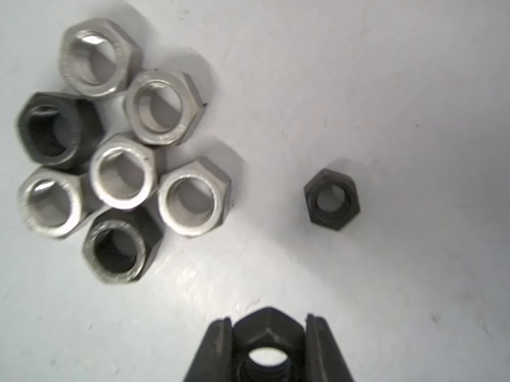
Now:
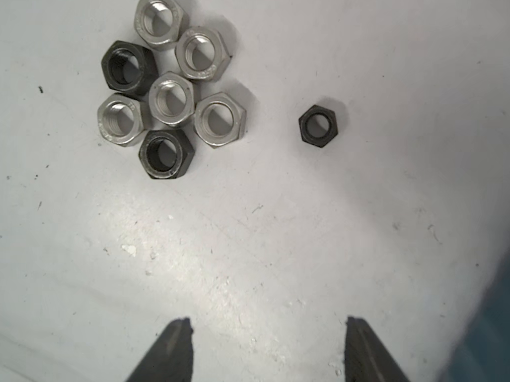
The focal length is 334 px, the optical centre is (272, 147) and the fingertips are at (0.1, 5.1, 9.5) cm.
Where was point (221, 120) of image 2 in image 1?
[197, 193]
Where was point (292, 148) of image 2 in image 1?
[296, 224]
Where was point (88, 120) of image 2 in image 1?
[10, 198]
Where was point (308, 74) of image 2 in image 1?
[314, 126]
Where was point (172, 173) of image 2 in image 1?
[132, 275]
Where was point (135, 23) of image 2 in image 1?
[62, 67]
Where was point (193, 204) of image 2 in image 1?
[166, 301]
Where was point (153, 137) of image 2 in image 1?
[101, 228]
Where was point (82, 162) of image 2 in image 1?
[9, 253]
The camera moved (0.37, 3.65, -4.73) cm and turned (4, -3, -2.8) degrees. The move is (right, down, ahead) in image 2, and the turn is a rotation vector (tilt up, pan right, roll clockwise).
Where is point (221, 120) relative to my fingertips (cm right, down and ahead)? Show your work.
Match in image 1: (197, 193)
Lens distortion: small
Corrected for the turn = (197, 193) rotated by (-4, 3, 2.8) degrees = (212, 213)
Shift in y = 213 - 120 = 93 px
Pixels from centre = 213 - 147 = 66 px
Depth = (focal length * move down - pixels from centre * move ahead) / shift = (334 * 3.65 - 66 * (-4.73)) / 93 = (1219.1 - (-312.18)) / 93 = 1531.28 / 93 = 16.5 cm
Right of the camera = (x - centre x) * depth / focal length = (221 - 272) * 16.5 / 334 = -2.5 cm
Down from the camera = (y - centre y) * depth / focal length = (120 - 147) * 16.5 / 334 = -1.3 cm
Offset = (right, down, depth) - fingertips = (-2.5, -1.3, 16.5) - (0.1, 5.1, 9.5) = (-2.6, -6.4, 7.0) cm
Between the fingers? no
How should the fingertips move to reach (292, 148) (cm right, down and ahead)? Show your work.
Match in image 1: (296, 224)
Lens distortion: small
Corrected for the turn = (296, 224) rotated by (-4, 3, 2.8) degrees = (310, 251)
Shift in y = 251 - 148 = 103 px
Pixels from centre = 251 - 147 = 104 px
Depth = (focal length * move down - pixels from centre * move ahead) / shift = (334 * 3.65 - 104 * (-4.73)) / 103 = (1219.1 - (-491.92)) / 103 = 1711.02 / 103 = 16.6 cm
Right of the camera = (x - centre x) * depth / focal length = (292 - 272) * 16.6 / 334 = 1.0 cm
Down from the camera = (y - centre y) * depth / focal length = (148 - 147) * 16.6 / 334 = 0.0 cm
Offset = (right, down, depth) - fingertips = (1.0, 0.0, 16.6) - (0.1, 5.1, 9.5) = (0.9, -5.1, 7.1) cm
Between the fingers? no
